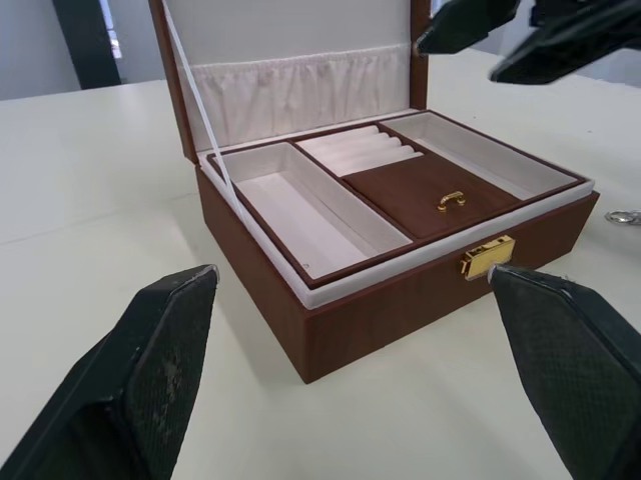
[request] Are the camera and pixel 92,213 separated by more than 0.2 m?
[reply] Yes.
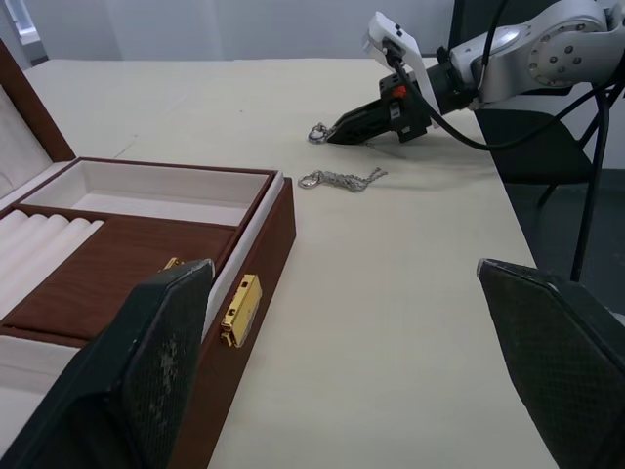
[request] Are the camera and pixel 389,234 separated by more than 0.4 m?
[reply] No.
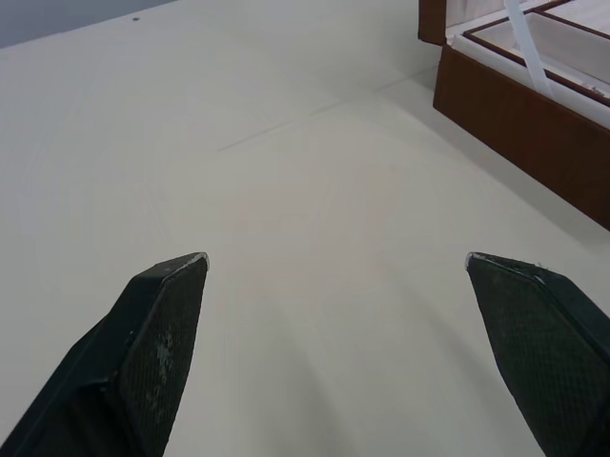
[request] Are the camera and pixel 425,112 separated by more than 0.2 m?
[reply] Yes.
